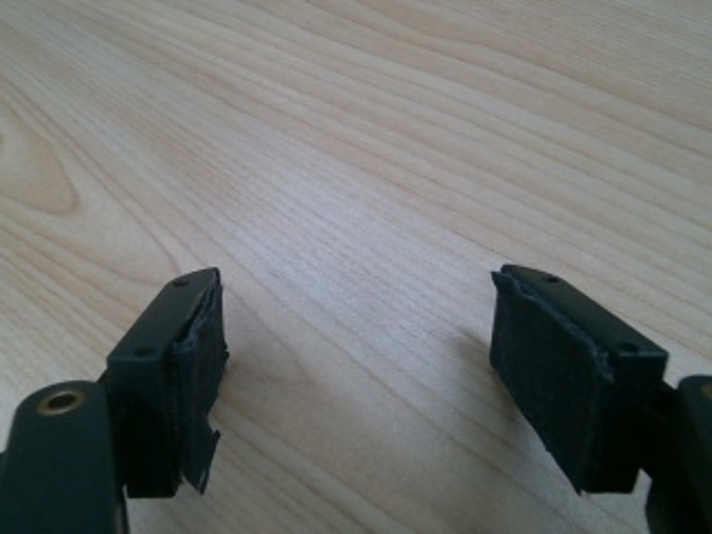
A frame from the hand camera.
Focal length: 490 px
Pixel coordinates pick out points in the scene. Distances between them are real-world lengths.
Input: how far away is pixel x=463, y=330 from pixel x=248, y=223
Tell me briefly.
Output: approx 6.1 centimeters
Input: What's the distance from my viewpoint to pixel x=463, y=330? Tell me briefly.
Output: I'd estimate 11.3 centimeters.
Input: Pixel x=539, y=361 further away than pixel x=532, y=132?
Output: no
